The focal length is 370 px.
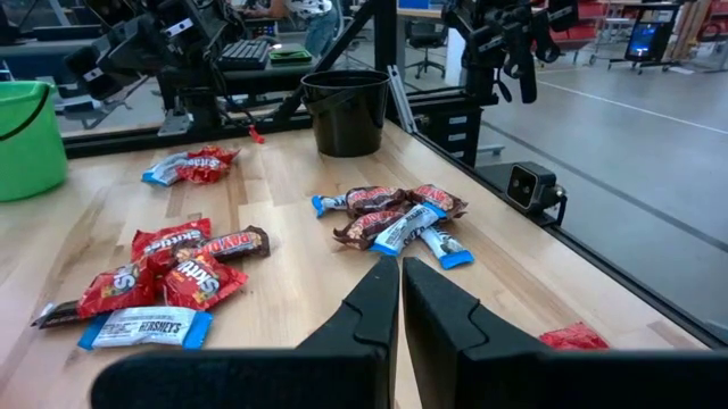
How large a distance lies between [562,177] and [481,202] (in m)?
2.427

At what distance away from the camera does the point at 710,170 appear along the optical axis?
2.609m

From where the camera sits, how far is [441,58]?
496.7cm

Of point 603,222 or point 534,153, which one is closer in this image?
point 603,222

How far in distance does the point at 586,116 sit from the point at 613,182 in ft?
4.765

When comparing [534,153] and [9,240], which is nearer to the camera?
[9,240]

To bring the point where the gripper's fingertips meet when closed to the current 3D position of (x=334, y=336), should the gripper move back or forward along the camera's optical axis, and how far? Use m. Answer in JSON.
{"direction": "back", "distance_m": 0.048}

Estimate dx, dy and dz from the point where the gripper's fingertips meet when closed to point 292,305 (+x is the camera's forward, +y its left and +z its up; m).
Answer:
(0.209, 0.074, -0.065)

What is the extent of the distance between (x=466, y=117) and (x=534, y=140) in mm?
2618

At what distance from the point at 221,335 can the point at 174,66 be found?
39.9 centimetres

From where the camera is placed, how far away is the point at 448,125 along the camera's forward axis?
0.852m

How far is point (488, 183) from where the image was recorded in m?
0.503

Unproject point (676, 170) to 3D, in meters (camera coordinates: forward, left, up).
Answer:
(2.622, -2.223, 0.267)

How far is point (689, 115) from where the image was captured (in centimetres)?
359.4

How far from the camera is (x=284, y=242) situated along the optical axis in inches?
15.70

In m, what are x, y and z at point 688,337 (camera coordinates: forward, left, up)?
(0.276, -0.243, -0.098)

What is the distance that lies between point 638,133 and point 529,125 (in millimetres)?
923

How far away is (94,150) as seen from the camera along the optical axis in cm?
64.6

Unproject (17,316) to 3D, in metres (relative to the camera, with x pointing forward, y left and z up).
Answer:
(0.316, 0.302, -0.094)

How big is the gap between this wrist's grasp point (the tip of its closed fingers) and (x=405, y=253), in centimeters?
26.8

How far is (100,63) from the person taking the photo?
1.371ft

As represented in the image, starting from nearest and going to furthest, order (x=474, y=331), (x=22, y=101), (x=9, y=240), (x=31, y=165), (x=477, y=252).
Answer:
(x=474, y=331) → (x=477, y=252) → (x=9, y=240) → (x=22, y=101) → (x=31, y=165)

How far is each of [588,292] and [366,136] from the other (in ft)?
1.271

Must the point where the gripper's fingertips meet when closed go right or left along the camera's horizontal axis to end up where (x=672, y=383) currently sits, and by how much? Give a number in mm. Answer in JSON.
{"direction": "right", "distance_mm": 20}

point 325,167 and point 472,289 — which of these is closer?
point 472,289

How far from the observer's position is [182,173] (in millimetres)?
542

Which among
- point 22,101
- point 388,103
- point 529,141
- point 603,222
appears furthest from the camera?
point 529,141
